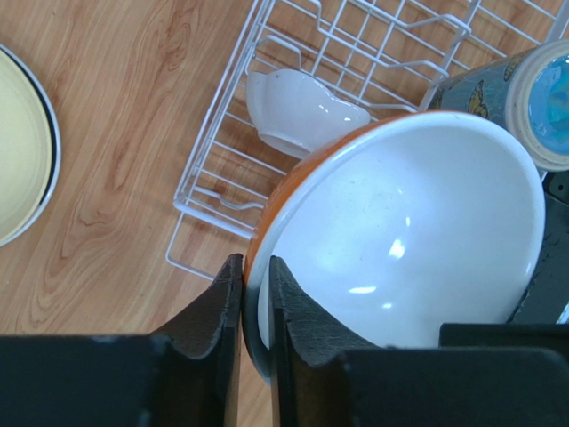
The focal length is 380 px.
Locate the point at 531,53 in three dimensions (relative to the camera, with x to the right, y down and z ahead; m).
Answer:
(0.158, -0.102, 0.256)

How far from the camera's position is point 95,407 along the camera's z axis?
2.9 centimetres

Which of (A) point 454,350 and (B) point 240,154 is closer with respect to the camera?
(A) point 454,350

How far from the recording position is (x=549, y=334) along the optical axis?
14.2cm

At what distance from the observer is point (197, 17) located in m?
0.35

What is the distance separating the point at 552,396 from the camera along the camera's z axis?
0.03 m

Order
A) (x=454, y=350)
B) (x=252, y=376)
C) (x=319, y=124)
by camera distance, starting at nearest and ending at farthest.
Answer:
(x=454, y=350) < (x=319, y=124) < (x=252, y=376)

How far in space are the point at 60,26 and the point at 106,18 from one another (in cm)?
4.1

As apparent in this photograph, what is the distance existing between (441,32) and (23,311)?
497 mm

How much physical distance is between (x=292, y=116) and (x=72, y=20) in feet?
0.77

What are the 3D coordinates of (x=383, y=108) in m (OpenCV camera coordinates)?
(0.099, -0.106, 0.395)

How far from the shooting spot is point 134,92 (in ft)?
1.16

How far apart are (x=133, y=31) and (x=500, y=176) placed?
332 millimetres

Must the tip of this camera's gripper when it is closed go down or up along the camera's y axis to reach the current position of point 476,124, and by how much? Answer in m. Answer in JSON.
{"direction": "up", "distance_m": 0.050}

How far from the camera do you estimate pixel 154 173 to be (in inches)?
14.40

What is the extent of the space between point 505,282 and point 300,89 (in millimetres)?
165

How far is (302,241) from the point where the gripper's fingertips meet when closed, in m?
0.03

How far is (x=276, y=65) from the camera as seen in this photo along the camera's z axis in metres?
0.37

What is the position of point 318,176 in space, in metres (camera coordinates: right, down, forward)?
(0.010, -0.011, 0.117)

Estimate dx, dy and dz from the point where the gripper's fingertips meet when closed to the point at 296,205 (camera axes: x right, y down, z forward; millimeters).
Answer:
(14, -22, -31)

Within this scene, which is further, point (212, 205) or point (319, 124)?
point (212, 205)

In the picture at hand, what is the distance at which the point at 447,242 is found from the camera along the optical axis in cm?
17.6

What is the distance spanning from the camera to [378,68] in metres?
0.39

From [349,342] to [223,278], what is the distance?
0.05 m

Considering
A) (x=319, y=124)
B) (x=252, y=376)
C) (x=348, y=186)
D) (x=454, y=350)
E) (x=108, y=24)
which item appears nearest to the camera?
(x=454, y=350)

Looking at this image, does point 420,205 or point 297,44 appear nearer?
point 420,205

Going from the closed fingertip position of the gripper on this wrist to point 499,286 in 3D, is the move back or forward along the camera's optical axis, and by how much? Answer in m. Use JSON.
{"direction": "forward", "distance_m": 0.020}
